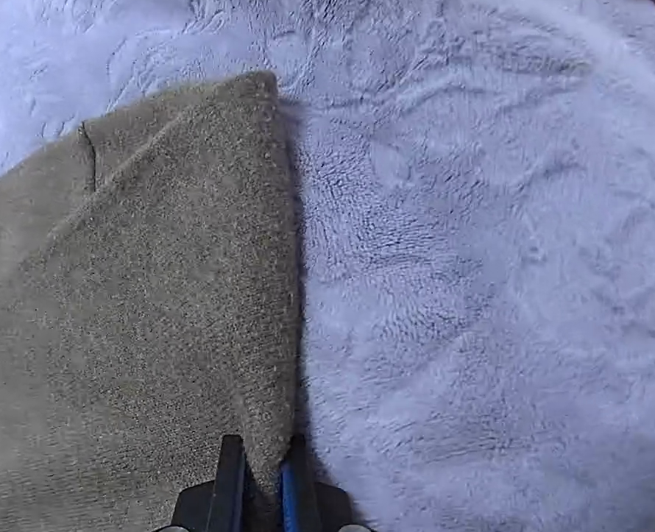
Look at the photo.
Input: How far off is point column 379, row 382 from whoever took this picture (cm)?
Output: 9.2 cm
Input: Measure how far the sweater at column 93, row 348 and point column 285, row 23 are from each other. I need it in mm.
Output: 126 mm
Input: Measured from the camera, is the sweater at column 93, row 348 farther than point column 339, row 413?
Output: yes
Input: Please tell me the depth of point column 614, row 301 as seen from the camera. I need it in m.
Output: 0.076 m
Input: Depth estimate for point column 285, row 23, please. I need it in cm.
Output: 13.9 cm
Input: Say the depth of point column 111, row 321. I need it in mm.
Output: 128 mm
